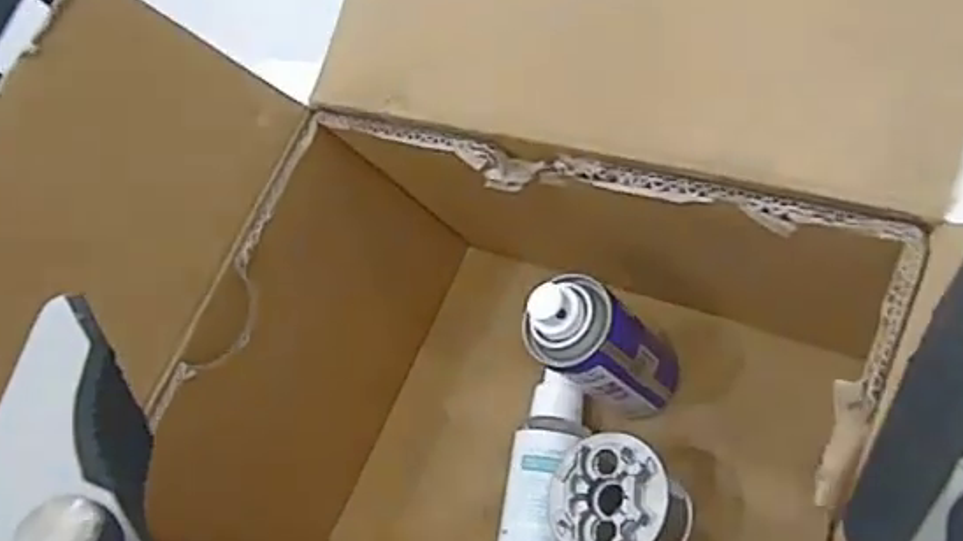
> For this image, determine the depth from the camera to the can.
0.359 m.
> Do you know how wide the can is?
0.041 m.
